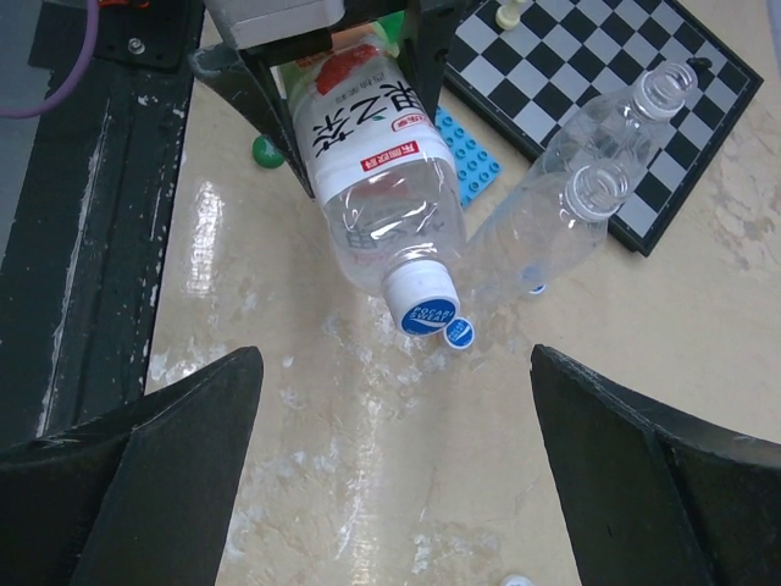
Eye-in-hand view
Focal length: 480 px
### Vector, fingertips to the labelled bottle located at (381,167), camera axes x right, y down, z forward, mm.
[-7, -77, 64]

